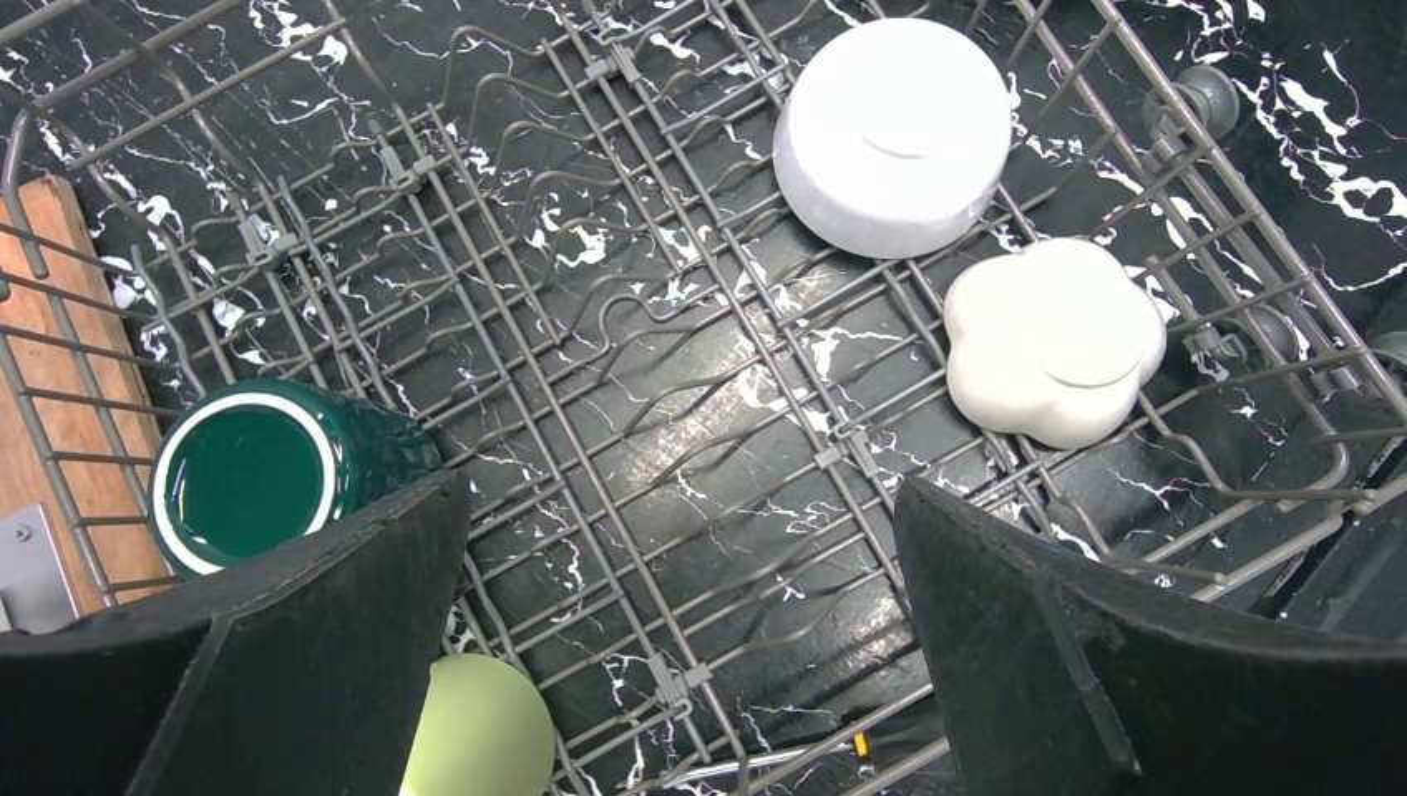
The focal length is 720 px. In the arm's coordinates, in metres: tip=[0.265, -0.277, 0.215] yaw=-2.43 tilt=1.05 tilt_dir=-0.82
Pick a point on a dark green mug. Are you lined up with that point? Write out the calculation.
Dark green mug: pixel (281, 455)
Going straight down, the gripper lands at: (713, 512)
Offset right in the image ≈ -0.157 m
Offset up in the image ≈ 0.018 m
Image right, in the arm's axes = (cos(yaw), sin(yaw)) = (cos(-2.43), sin(-2.43)) = (-0.757, -0.653)
Image up, in the arm's axes = (-sin(yaw), cos(yaw)) = (0.653, -0.757)
Move = offset right · image right + offset up · image up = -0.157 · (-0.757, -0.653) + 0.018 · (0.653, -0.757) = (0.131, 0.089) m
Goal = tip + move = (0.265, -0.277) + (0.131, 0.089) = (0.396, -0.188) m
Distance to move = √(0.131² + 0.089²) = 0.158 m
Lined up (within 0.02 m)? 0.158 ≥ 0.02, so no
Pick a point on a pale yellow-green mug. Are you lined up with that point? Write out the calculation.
Pale yellow-green mug: pixel (481, 750)
Going straight down, the gripper lands at: (713, 512)
Offset right in the image ≈ -0.087 m
Offset up in the image ≈ -0.092 m
Image right, in the arm's axes = (cos(yaw), sin(yaw)) = (cos(-2.43), sin(-2.43)) = (-0.757, -0.653)
Image up, in the arm's axes = (-sin(yaw), cos(yaw)) = (0.653, -0.757)
Move = offset right · image right + offset up · image up = -0.087 · (-0.757, -0.653) + (-0.092) · (0.653, -0.757) = (0.006, 0.126) m
Goal = tip + move = (0.265, -0.277) + (0.006, 0.126) = (0.271, -0.151) m
Distance to move = √(0.006² + 0.126²) = 0.126 m
Lined up (within 0.02 m)? 0.126 ≥ 0.02, so no
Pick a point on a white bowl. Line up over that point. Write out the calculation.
White bowl: pixel (891, 140)
Going straight down, the gripper lands at: (713, 512)
Offset right in the image ≈ 0.077 m
Offset up in the image ≈ 0.152 m
Image right, in the arm's axes = (cos(yaw), sin(yaw)) = (cos(-2.43), sin(-2.43)) = (-0.757, -0.653)
Image up, in the arm's axes = (-sin(yaw), cos(yaw)) = (0.653, -0.757)
Move = offset right · image right + offset up · image up = 0.077 · (-0.757, -0.653) + 0.152 · (0.653, -0.757) = (0.041, -0.165) m
Goal = tip + move = (0.265, -0.277) + (0.041, -0.165) = (0.306, -0.442) m
Distance to move = √(0.041² + (-0.165)²) = 0.170 m
Lined up to begin with (within 0.02 m)? 0.170 ≥ 0.02, so no
